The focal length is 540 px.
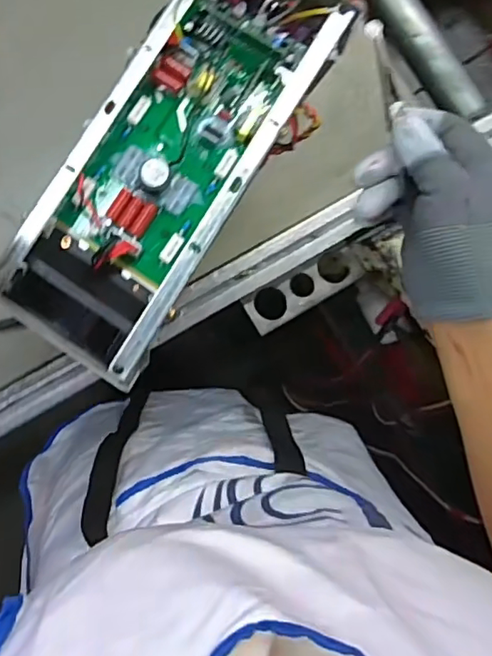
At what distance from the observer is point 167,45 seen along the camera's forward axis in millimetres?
375

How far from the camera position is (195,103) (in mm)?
421

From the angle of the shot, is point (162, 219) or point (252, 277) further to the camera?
point (252, 277)

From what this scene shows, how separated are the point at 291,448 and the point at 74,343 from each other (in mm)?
191

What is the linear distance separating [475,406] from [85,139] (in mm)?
302

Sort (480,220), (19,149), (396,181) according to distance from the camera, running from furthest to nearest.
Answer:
(19,149) > (396,181) > (480,220)

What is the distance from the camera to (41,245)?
0.410 meters

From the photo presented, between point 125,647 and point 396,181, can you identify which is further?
point 396,181

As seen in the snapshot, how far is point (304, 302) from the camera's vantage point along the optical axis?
70.6cm

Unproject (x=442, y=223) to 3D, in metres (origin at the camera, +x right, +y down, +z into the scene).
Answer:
(0.110, -0.064, 0.337)

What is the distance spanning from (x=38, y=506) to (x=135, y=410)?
0.143 meters

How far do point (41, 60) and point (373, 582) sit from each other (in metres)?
0.589

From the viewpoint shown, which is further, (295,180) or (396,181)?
(295,180)

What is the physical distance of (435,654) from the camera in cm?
23.2

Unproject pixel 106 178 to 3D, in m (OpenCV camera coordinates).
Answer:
(-0.111, -0.120, 0.411)

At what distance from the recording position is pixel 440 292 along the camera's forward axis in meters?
0.351

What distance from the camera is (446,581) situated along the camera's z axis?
0.878 ft

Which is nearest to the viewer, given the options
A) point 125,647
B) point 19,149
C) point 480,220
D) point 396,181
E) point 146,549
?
point 125,647

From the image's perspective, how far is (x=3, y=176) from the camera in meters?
0.588

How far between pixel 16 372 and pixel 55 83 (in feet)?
1.129

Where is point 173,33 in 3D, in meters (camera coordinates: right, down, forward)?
(-0.052, -0.222, 0.371)

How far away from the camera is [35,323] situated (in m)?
0.393

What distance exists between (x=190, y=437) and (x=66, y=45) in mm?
460
